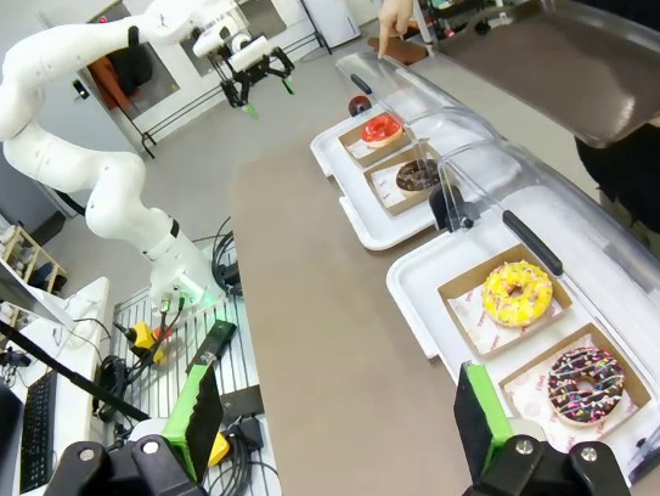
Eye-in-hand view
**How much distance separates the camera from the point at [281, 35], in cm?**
Approximately 394.3 cm

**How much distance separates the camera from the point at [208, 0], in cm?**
Approximately 69.9 cm

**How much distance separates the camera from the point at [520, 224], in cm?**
Approximately 41.3 cm

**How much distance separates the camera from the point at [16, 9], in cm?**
Approximately 289.4 cm

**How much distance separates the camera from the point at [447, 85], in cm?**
Approximately 274.0 cm

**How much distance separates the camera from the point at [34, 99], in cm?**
Approximately 73.5 cm

